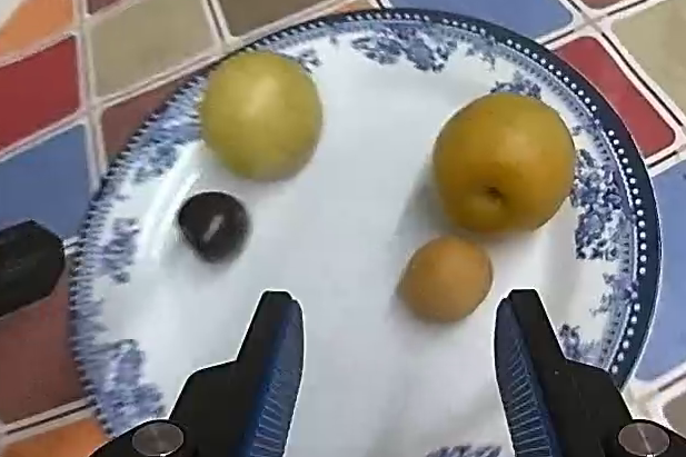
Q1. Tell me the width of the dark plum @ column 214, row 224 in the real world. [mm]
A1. 25

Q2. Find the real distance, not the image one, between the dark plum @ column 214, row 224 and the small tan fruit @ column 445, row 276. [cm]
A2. 8.6

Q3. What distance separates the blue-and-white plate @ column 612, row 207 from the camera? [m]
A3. 0.227

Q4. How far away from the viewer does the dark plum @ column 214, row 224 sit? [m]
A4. 0.238

